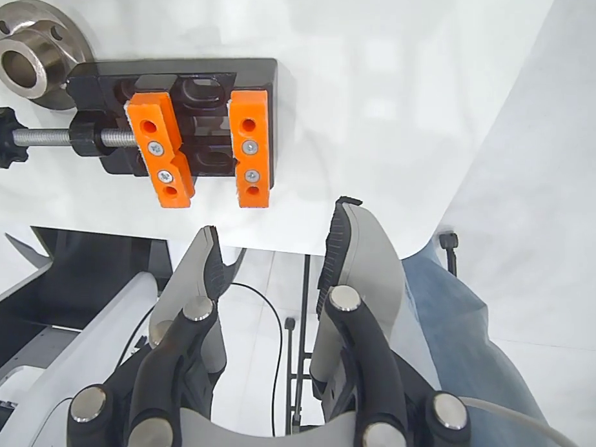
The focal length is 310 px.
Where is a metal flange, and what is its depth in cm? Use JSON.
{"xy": [28, 57], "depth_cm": 14.5}
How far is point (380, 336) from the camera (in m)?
0.074
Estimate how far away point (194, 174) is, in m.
0.185
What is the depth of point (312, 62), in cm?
15.6
